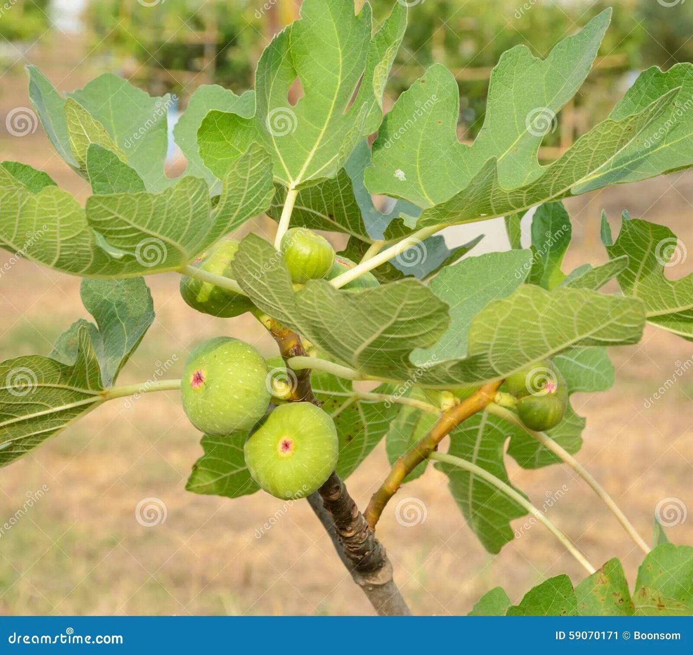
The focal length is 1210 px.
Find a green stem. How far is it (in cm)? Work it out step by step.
Position in the image: (576, 468)
Edge pixels: (491, 403), (649, 549)
Size in pixels = sqrt((649 - 491)^2 + (549 - 403)^2) = 215 px
Real size ≈ 10.3 cm
Depth = focal length * real size / size in pixels = 1210 * 10.3 / 215 = 58.0 cm
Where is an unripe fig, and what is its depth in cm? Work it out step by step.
Position in the image: (225, 386)
Edge pixels: (221, 435), (228, 337)
Size in pixels = sqrt((228 - 221)^2 + (435 - 337)^2) = 98 px
Real size ≈ 4.0 cm
Depth = focal length * real size / size in pixels = 1210 * 4.0 / 98 = 49.4 cm
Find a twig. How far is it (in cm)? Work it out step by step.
Position in the image: (342, 503)
Edge pixels: (265, 314), (388, 615)
Size in pixels = sqrt((388 - 265)^2 + (615 - 314)^2) = 325 px
Real size ≈ 15.5 cm
Depth = focal length * real size / size in pixels = 1210 * 15.5 / 325 = 57.7 cm
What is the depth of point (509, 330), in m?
0.445
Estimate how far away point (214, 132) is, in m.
0.504
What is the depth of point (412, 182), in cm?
53.5
